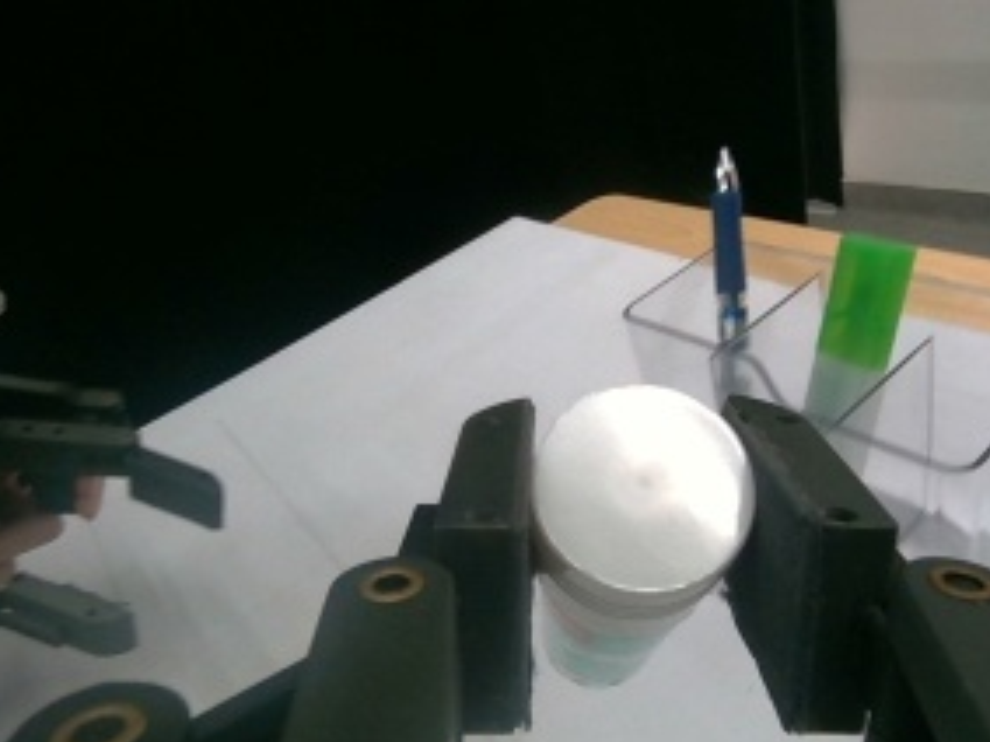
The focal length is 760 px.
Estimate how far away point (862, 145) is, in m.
1.78
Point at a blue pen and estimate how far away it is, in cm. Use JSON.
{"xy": [729, 236], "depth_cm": 28.3}
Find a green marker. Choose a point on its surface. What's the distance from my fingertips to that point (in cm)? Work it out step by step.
Where the fingertips would meet: pixel (621, 463), depth ≈ 11.2 cm
Green marker: pixel (869, 295), depth ≈ 24.1 cm
Forward = object depth - fingertip depth = 24.1 - 11.2 = 12.9 cm
Right of the fingertips ≈ 8.9 cm
Down from the fingertips ≈ -4.6 cm
Distance = √(forward² + right² + down²) = √(12.9² + 8.9² + (-4.6)²) = 16.3 cm
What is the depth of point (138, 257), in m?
1.06
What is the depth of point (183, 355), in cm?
114.0
